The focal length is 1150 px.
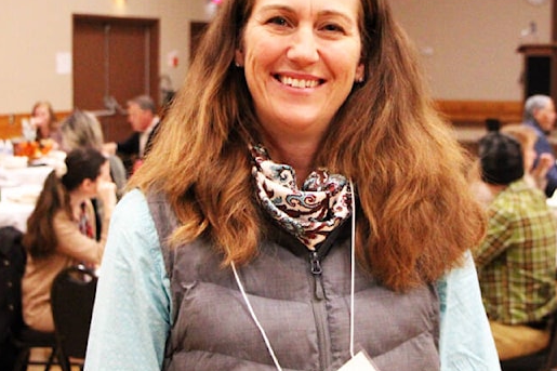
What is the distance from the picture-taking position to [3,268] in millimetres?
4764

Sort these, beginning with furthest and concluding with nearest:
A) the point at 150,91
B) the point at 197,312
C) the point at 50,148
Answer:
the point at 150,91, the point at 50,148, the point at 197,312

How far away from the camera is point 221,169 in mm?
1489

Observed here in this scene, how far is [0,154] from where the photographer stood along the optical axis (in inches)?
362

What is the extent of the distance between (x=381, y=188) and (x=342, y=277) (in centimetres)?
15

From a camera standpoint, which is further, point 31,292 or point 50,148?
point 50,148

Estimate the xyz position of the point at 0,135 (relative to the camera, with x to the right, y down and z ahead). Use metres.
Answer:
(-2.78, -0.50, 11.64)

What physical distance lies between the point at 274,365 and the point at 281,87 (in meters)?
0.35

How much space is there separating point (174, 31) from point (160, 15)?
37cm

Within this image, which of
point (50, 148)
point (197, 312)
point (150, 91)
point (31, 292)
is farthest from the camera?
point (150, 91)

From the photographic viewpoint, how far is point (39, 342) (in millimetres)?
4741

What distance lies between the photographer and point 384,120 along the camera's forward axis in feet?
5.16

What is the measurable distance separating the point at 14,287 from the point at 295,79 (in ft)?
11.5

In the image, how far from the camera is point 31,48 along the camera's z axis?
12160 millimetres

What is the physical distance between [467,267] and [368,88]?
0.93 ft

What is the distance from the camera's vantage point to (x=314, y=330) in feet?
4.64

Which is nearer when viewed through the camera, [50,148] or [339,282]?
[339,282]

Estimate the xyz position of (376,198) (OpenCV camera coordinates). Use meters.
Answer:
(0.13, 0.02, 1.53)

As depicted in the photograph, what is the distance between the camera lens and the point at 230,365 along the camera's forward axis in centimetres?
138

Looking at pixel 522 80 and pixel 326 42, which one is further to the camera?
pixel 522 80

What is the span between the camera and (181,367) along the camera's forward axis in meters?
1.39

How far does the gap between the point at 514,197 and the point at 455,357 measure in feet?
10.3

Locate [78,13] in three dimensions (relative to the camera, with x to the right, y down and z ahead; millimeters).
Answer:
(-2215, -1905, 12852)
